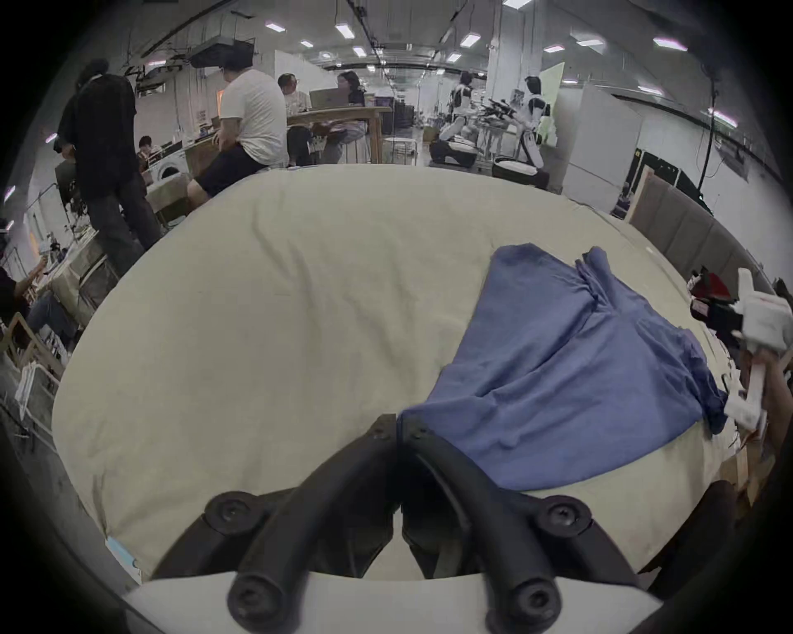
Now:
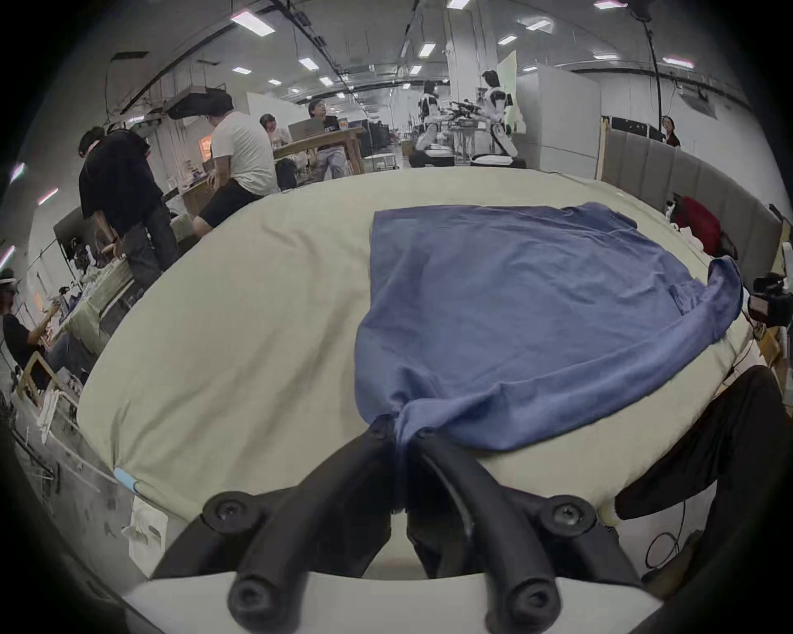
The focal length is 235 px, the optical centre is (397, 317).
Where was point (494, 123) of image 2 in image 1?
[526, 130]
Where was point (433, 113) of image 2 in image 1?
[464, 106]
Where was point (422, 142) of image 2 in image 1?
[446, 132]
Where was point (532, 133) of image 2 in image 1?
[562, 148]
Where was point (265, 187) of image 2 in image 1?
[272, 156]
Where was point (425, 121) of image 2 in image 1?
[454, 112]
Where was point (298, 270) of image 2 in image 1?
[289, 332]
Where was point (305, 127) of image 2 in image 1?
[328, 96]
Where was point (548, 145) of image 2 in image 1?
[576, 164]
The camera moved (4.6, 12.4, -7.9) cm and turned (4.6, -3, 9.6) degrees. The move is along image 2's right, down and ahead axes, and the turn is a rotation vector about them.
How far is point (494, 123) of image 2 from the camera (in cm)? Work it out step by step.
In image 1: (526, 130)
Lens distortion: too large to triangulate
Depth ≈ 205.7 cm
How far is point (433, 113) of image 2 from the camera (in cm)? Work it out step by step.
In image 1: (464, 106)
Lens distortion: too large to triangulate
Depth ≈ 254.3 cm
